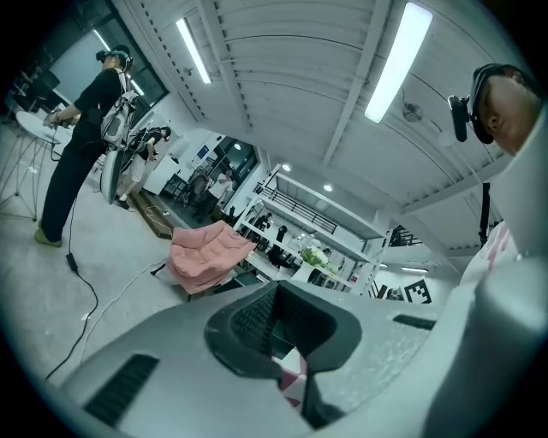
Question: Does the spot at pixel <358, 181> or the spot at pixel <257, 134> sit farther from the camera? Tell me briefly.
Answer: The spot at pixel <257, 134> is the more distant one.

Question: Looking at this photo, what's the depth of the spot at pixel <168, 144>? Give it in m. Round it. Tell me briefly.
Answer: The depth is 2.4 metres.

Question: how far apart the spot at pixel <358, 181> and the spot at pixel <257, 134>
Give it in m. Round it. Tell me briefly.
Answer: My estimate is 2.5 metres.

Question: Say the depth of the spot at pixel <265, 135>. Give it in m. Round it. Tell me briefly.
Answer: 2.7 metres or so.

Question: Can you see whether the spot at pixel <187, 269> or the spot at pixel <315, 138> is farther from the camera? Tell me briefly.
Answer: The spot at pixel <315, 138> is more distant.

